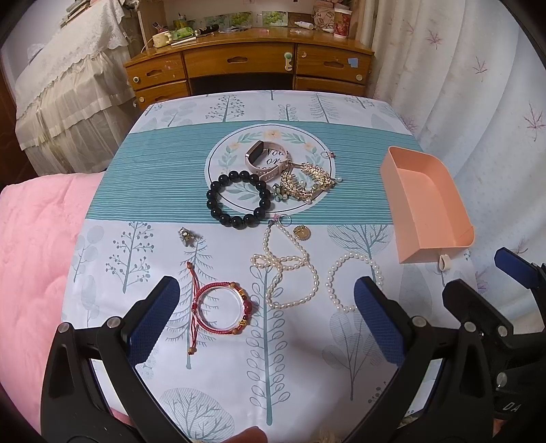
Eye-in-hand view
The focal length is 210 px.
point (397, 138) vs the small charm located at (187, 235) farther ... point (397, 138)
depth reading for the gold pendant located at (301, 232) ... 10.0 in
distance from the small charm located at (187, 235) to the pink watch located at (266, 158) ... 6.8 in
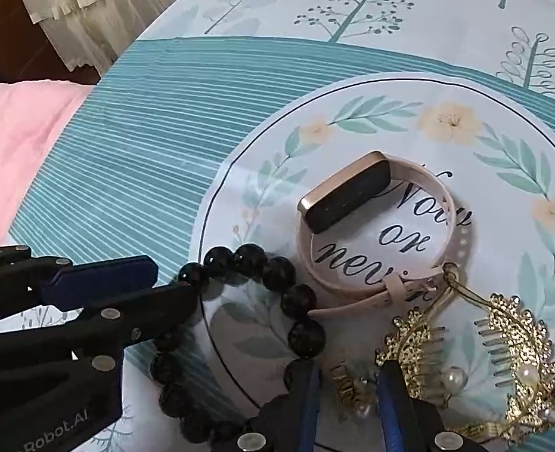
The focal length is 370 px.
point (225, 418) vs the gold hair comb located at (502, 355) farther ... point (225, 418)
depth reading for point (456, 98) ... 6.9 in
distance from point (225, 418) to the pink smartwatch located at (377, 224) ... 4.4 in
